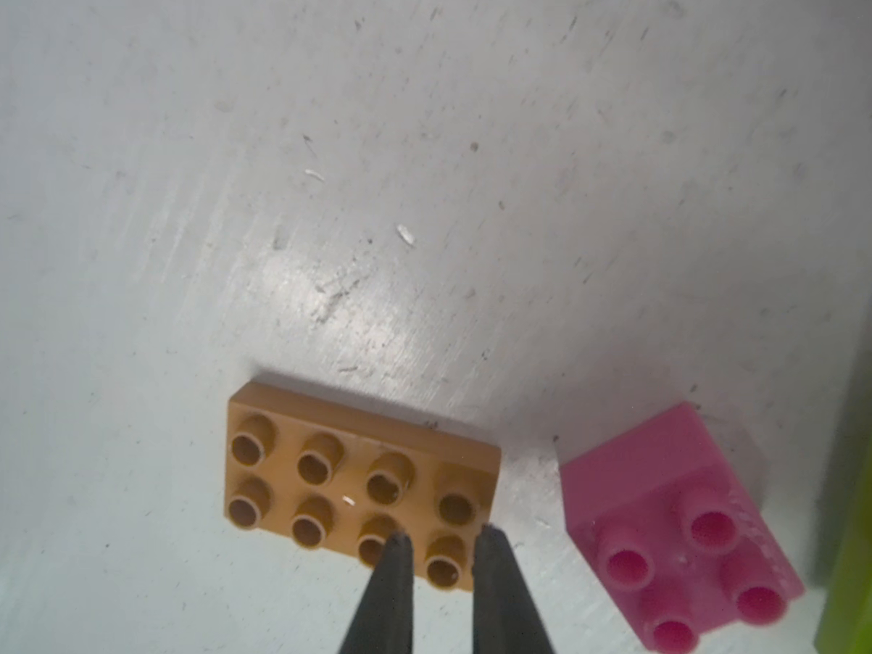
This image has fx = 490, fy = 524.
The brown brick — depth, in millimeters? 111
how wide the brown brick is, in millimeters? 34
how long the brown brick is, in millimeters? 60
